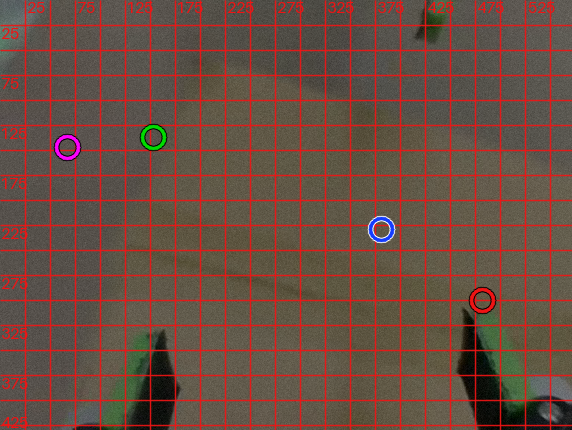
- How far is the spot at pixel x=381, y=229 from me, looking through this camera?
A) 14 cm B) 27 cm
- B
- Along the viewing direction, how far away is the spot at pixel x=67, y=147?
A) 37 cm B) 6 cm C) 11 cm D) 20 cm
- A
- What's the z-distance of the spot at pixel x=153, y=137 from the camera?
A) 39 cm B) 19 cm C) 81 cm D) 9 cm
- A
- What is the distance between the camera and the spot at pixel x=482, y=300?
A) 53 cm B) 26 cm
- B
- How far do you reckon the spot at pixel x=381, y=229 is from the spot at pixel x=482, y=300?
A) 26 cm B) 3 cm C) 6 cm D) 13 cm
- C
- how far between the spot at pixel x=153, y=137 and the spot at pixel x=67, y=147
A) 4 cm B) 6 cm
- B
